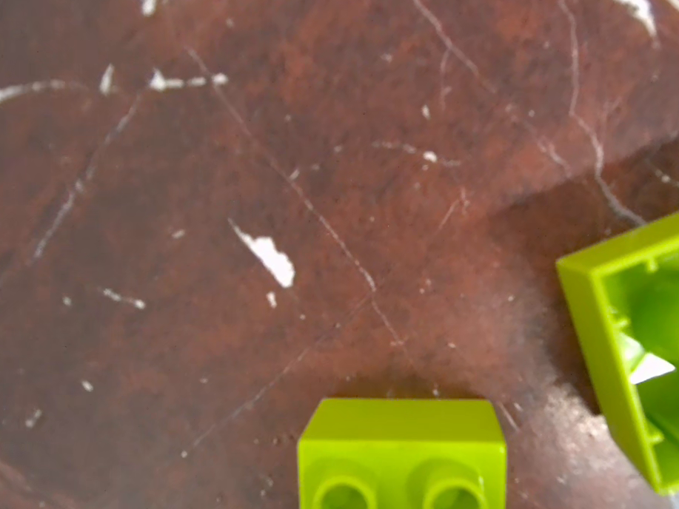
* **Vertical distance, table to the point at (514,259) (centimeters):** 0.0
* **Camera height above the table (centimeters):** 8.9
